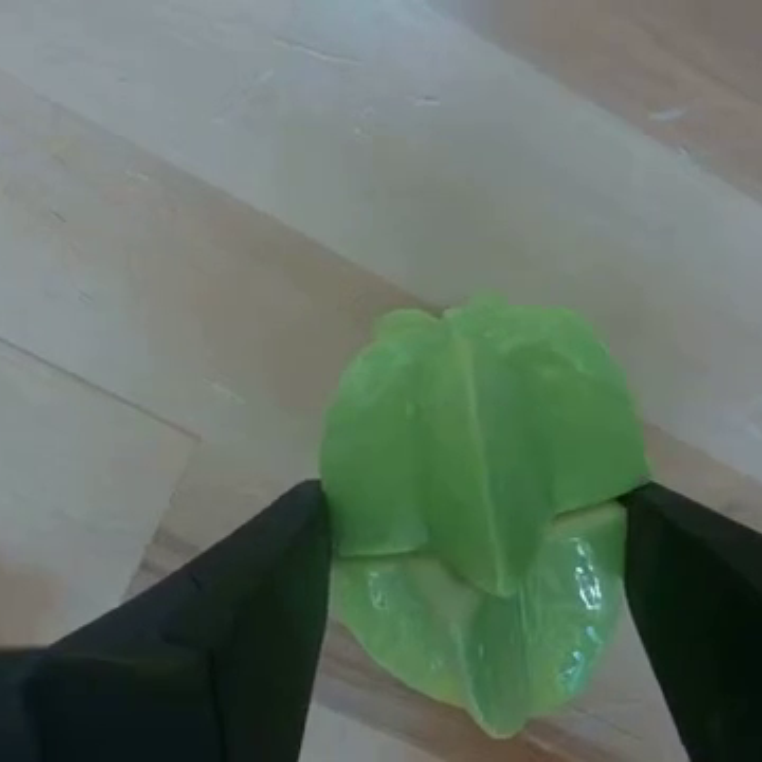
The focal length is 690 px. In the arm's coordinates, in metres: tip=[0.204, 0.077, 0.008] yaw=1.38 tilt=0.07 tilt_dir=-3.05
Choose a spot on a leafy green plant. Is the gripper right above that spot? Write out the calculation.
Leafy green plant: pixel (483, 451)
Where the gripper would land: (476, 500)
Gap right in the image ≈ 0.001 m
Gap up in the image ≈ 0.009 m
Image right, in the arm's axes = (cos(yaw), sin(yaw)) = (cos(1.38), sin(1.38)) = (0.190, 0.982)
Image up, in the arm's axes = (-sin(yaw), cos(yaw)) = (-0.982, 0.190)
Move = gap right × image right + gap up × image up = 0.001 × (0.190, 0.982) + 0.009 × (-0.982, 0.190) = (-0.009, 0.003) m
New position = tip + move = (0.204, 0.077) + (-0.009, 0.003) = (0.195, 0.080) m
Distance to move = √((-0.009)² + 0.003²) = 0.009 m
Lined up (within 0.02 m)? 0.009 < 0.02, so yes
